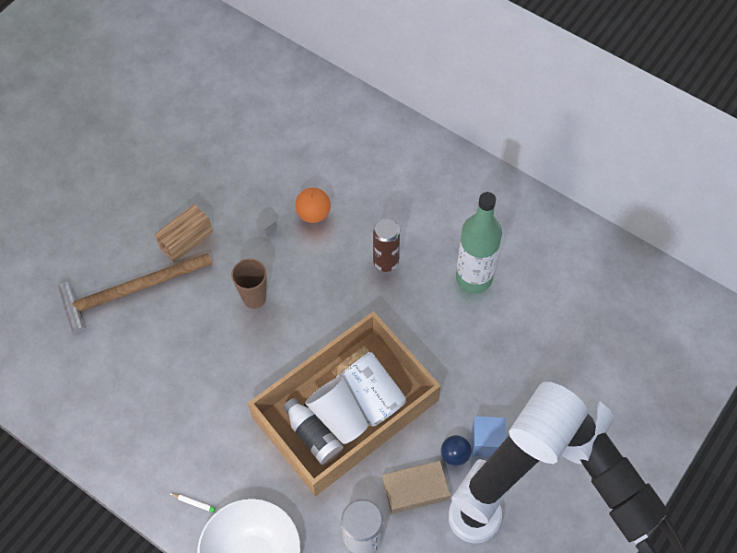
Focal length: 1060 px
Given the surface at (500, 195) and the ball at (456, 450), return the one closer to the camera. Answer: The closer one is the ball at (456, 450).
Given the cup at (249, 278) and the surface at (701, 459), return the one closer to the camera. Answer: The closer one is the cup at (249, 278).
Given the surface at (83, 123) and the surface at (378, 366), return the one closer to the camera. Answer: The closer one is the surface at (378, 366).
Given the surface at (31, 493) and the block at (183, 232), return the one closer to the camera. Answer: The closer one is the block at (183, 232).
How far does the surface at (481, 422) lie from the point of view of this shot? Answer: I'd say 1.96m.
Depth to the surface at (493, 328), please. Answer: Around 2.11m.
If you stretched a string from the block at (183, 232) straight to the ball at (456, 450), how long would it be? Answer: Around 0.71m.
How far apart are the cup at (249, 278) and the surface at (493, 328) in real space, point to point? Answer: roughly 0.50m
